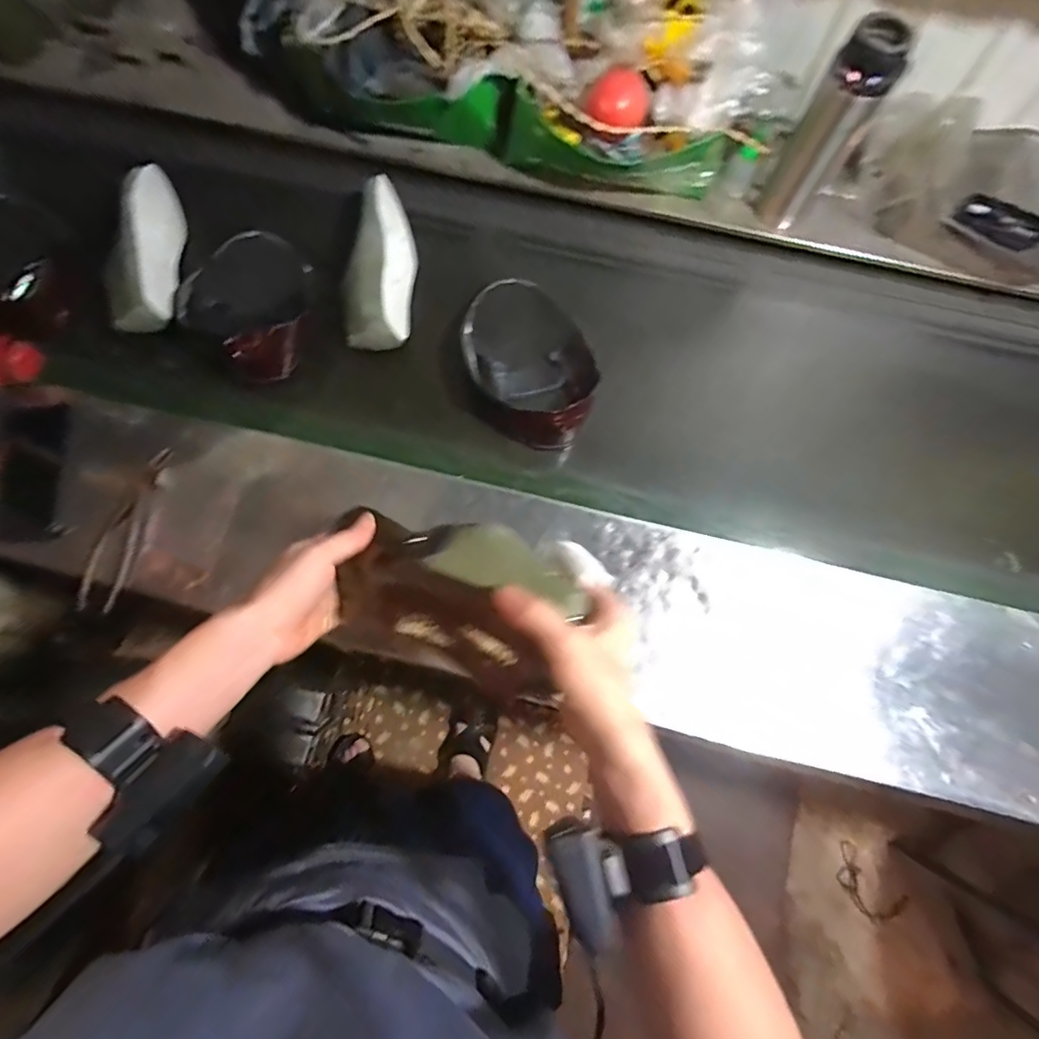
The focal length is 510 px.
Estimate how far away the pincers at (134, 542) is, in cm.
60.2
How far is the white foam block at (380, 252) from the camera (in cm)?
71.1
